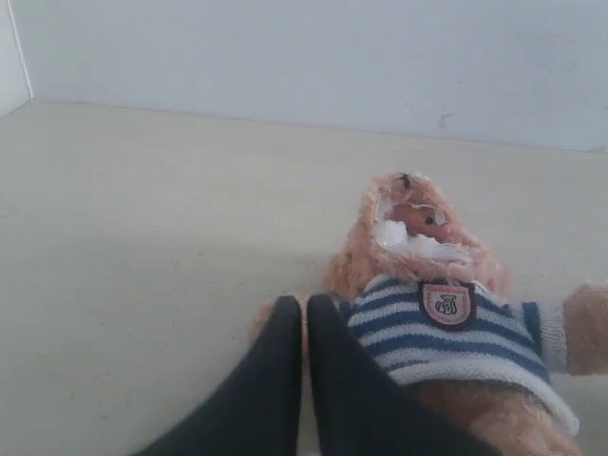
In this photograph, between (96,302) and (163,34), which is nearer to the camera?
(96,302)

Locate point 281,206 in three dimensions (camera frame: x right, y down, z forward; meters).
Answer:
(-0.022, 0.000, 0.501)

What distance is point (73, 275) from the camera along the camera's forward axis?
39.1cm

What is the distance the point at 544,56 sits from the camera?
22.51 inches

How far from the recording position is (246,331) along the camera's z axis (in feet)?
1.167

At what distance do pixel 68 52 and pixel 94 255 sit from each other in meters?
0.353

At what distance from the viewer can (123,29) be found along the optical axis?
1.988 feet

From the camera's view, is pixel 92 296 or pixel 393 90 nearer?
pixel 92 296

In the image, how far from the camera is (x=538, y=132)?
0.630 meters

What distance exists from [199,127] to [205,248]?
0.270 m

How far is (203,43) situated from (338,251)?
34.2 cm

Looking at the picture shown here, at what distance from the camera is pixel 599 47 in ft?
1.841

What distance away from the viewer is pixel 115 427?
0.286 m

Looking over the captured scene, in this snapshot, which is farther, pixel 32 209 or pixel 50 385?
pixel 32 209

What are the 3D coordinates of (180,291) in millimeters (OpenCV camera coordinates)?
(-101, 69, 386)

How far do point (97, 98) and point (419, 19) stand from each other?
44.8cm

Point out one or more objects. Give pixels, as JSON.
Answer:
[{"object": "bear", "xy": [447, 313]}]

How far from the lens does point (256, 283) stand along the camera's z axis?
0.399 m
